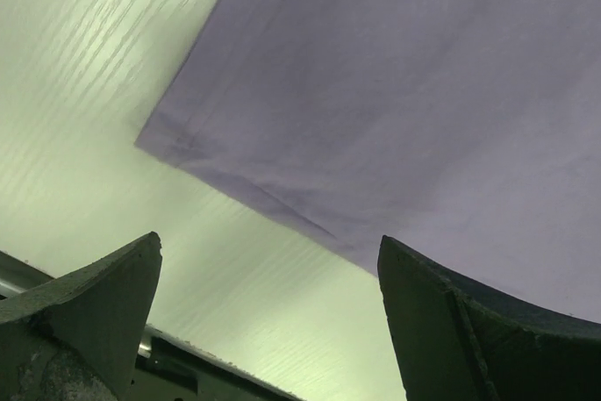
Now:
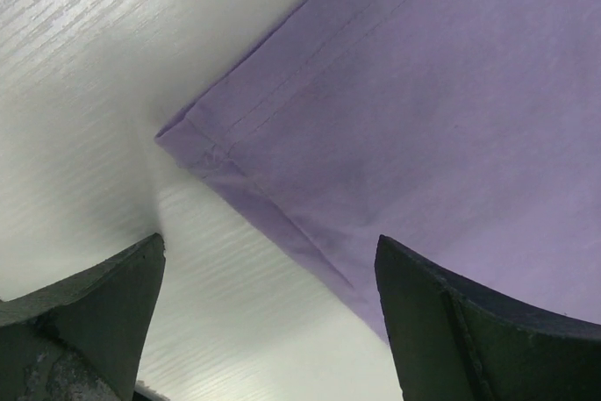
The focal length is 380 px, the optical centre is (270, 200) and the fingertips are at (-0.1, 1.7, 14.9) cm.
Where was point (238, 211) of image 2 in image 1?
[213, 186]
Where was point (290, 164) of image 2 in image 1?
[243, 142]
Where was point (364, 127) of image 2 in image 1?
[294, 100]
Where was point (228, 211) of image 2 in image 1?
[206, 187]
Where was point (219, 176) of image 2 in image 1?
[190, 162]
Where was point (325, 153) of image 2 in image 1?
[268, 128]
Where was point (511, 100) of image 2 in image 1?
[421, 47]
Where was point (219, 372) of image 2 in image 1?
[265, 325]
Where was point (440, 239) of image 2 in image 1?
[403, 181]
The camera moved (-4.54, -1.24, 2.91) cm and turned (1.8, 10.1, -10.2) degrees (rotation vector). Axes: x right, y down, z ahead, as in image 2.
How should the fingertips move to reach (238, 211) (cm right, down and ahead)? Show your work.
Same point in image 1: (213, 186)
Lens distortion: small
With the camera's turn undone = (213, 186) rotated by (-1.8, -10.1, 10.2) degrees = (145, 181)
Shift in x = 145 - 238 = -93 px
Pixels from centre = 145 - 270 = -125 px
Depth = (focal length * move right - pixels from centre * move ahead) / shift = (380 * (-4.54) - (-125) * 2.91) / (-93) = (-1725.2 - (-363.75)) / (-93) = -1361.45 / (-93) = 14.6 cm
Right of the camera = (x - centre x) * depth / focal length = (238 - 270) * 14.6 / 380 = -1.2 cm
Down from the camera = (y - centre y) * depth / focal length = (211 - 200) * 14.6 / 380 = 0.4 cm
Offset = (right, down, depth) - fingertips = (-1.2, 0.4, 14.6) - (-0.1, 1.7, 14.9) = (-1.1, -1.3, -0.3) cm
Would closing now pinch that exact spot? maybe
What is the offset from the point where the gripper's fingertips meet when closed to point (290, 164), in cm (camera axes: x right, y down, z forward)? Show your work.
Same point in image 1: (243, 142)
Lens distortion: small
With the camera's turn undone = (243, 142) rotated by (-1.8, -10.1, 10.2) degrees = (185, 143)
Shift in x = 185 - 290 = -105 px
Pixels from centre = 185 - 270 = -85 px
Depth = (focal length * move right - pixels from centre * move ahead) / shift = (380 * (-4.54) - (-85) * 2.91) / (-105) = (-1725.2 - (-247.35)) / (-105) = -1477.85 / (-105) = 14.1 cm
Right of the camera = (x - centre x) * depth / focal length = (290 - 270) * 14.1 / 380 = 0.7 cm
Down from the camera = (y - centre y) * depth / focal length = (164 - 200) * 14.1 / 380 = -1.3 cm
Offset = (right, down, depth) - fingertips = (0.7, -1.3, 14.1) - (-0.1, 1.7, 14.9) = (0.8, -3.0, -0.8) cm
Would closing now pinch that exact spot? no
